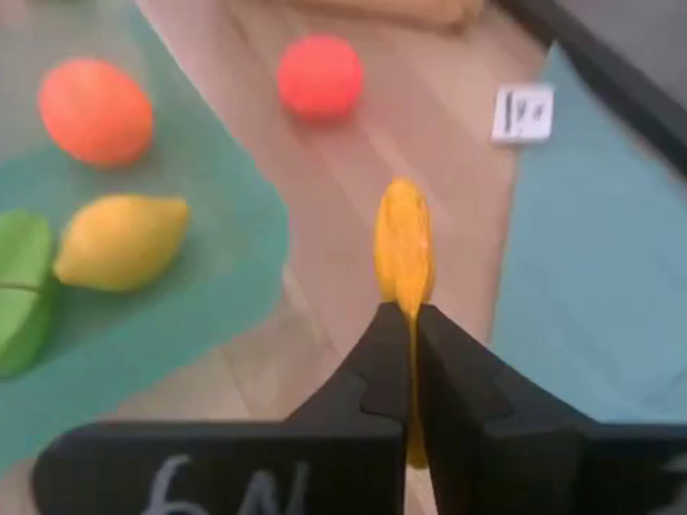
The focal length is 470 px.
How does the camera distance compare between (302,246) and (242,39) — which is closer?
(302,246)

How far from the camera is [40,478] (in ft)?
0.120

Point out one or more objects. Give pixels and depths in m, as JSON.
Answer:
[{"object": "thin yellow-orange toy vegetable", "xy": [402, 258], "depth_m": 0.106}]

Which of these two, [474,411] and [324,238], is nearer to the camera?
[474,411]

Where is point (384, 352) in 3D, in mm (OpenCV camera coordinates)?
(7, 16, 77)

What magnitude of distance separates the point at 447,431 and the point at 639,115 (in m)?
0.303

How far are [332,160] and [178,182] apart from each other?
90 millimetres

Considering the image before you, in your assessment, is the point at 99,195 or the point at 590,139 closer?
the point at 99,195

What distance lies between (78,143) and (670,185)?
33.8cm

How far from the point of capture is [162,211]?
0.222 meters

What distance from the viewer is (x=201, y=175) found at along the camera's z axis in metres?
0.269

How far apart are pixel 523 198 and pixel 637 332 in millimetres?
94

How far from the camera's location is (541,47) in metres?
0.336

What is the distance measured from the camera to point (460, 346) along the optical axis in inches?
3.11

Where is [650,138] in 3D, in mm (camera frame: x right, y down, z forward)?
(199, -78, 286)

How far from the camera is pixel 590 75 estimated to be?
1.014ft

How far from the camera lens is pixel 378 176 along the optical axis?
27.6 centimetres

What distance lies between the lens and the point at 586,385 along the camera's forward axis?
20.7 centimetres
